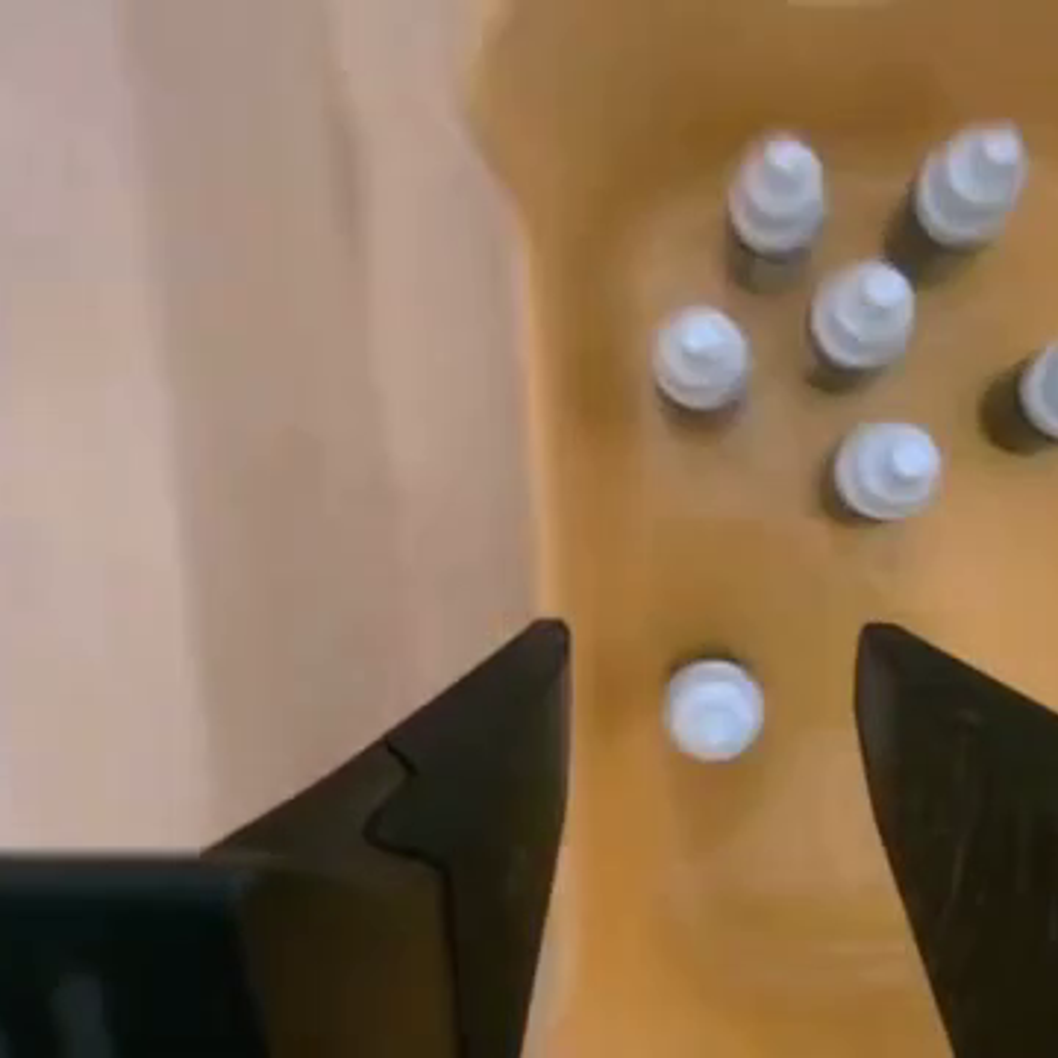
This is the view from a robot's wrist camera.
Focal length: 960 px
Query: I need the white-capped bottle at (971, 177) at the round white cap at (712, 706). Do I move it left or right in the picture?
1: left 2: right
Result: 1
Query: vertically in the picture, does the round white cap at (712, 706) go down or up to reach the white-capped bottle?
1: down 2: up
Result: 2
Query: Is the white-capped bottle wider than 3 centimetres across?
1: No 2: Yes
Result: 1
